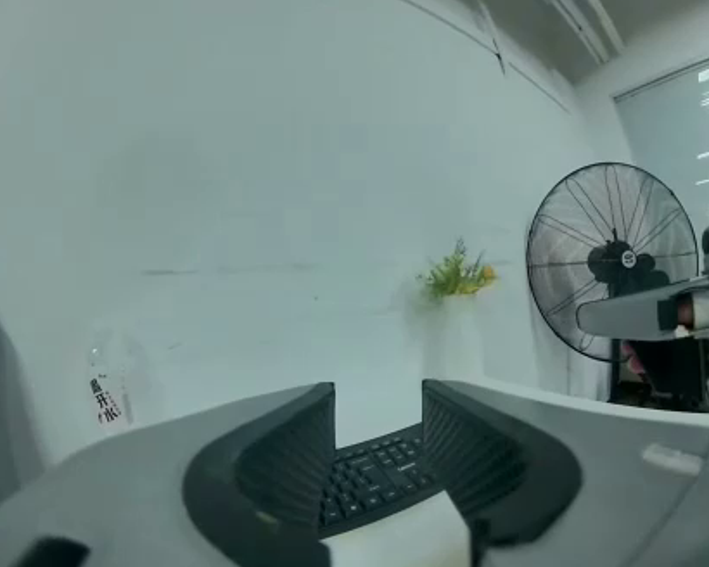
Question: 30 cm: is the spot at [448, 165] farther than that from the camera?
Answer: Yes.

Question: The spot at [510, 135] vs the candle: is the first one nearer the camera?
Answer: I don't see the candle anywhere in the frame.

